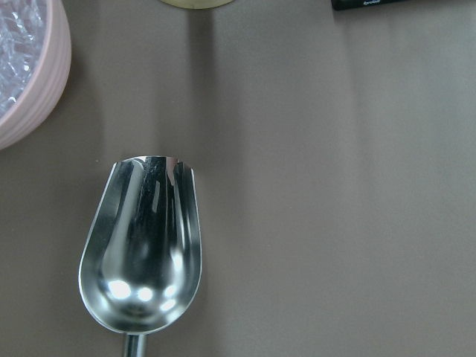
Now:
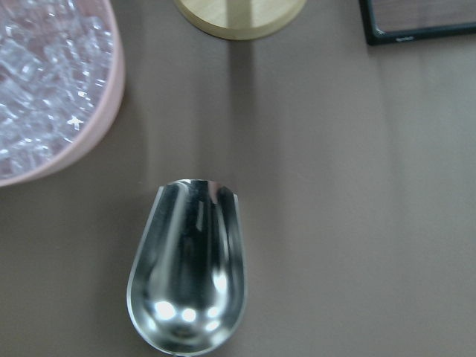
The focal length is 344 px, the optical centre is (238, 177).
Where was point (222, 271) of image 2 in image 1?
[179, 249]
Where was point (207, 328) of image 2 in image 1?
[163, 306]
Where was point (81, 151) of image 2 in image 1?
[22, 125]
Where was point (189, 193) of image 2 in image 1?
[145, 170]
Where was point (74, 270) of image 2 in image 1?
[32, 251]
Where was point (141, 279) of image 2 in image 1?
[94, 258]
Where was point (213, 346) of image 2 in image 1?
[167, 323]
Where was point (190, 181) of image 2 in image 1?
[144, 158]
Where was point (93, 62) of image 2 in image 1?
[37, 33]
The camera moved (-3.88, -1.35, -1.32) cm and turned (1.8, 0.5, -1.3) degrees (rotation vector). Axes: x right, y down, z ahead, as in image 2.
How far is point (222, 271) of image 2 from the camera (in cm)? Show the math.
Match in image 1: (179, 249)
Lens distortion: small
Corrected for the turn = (179, 249) rotated by (-1.8, -0.5, 1.3) degrees = (174, 259)
Disparity in x = 174 - 222 = -48 px
Pixels from centre = 174 - 238 = -64 px
Depth = (focal length × move right - pixels from centre × move ahead) / disparity = (344 × (-3.88) - (-64) × (-1.32)) / (-48) = (-1334.72 - 84.48) / (-48) = -1419.2 / (-48) = 29.6 cm
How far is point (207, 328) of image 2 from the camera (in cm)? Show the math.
Match in image 1: (163, 306)
Lens distortion: small
Corrected for the turn = (163, 306) rotated by (-1.8, -0.5, 1.3) degrees = (156, 317)
Disparity in x = 156 - 207 = -51 px
Pixels from centre = 156 - 238 = -82 px
Depth = (focal length × move right - pixels from centre × move ahead) / disparity = (344 × (-3.88) - (-82) × (-1.32)) / (-51) = (-1334.72 - 108.24) / (-51) = -1442.96 / (-51) = 28.3 cm
